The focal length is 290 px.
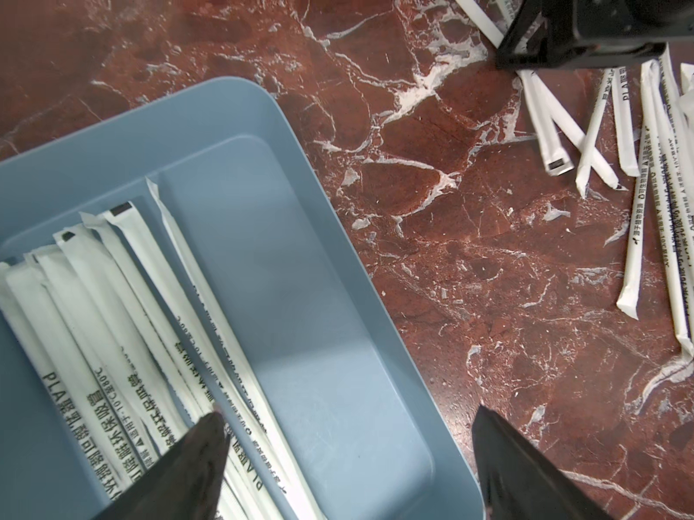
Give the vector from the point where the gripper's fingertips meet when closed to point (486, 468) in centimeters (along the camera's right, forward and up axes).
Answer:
(4.0, -1.0, -0.8)

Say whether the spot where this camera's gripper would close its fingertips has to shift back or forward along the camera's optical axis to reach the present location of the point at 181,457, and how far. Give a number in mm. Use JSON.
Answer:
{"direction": "back", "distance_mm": 21}

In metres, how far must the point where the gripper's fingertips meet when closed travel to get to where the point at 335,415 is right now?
0.092

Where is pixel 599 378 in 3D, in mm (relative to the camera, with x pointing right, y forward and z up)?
(188, 215, -82)

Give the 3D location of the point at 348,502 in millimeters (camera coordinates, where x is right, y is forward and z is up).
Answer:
(1, 174, -134)

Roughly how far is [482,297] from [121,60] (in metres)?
0.283

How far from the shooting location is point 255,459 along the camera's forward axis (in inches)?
6.59

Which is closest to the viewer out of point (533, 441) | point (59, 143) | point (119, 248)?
point (59, 143)

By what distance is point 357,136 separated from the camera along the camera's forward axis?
207 millimetres

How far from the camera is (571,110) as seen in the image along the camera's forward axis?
24.1cm

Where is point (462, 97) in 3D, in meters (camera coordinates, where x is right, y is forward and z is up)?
(0.090, 0.225, 0.119)

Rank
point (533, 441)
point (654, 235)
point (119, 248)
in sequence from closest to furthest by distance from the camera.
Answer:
point (119, 248) < point (533, 441) < point (654, 235)

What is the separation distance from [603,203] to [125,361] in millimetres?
349

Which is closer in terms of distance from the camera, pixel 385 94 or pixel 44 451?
pixel 44 451

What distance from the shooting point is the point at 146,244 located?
6.56 inches

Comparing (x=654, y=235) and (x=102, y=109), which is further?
(x=654, y=235)

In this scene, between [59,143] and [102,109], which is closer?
[59,143]

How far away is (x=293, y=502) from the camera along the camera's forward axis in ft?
0.545

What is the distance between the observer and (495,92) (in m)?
0.231

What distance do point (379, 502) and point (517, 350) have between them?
13.1 cm

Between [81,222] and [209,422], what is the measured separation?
6.04 inches

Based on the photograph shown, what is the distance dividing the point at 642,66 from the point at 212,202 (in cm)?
37.3

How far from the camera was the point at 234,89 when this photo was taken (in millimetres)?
157

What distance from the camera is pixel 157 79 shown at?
0.621 ft

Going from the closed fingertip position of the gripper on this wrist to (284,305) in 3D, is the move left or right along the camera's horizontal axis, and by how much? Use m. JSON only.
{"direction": "left", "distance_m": 0.039}

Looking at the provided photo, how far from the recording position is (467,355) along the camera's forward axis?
201mm
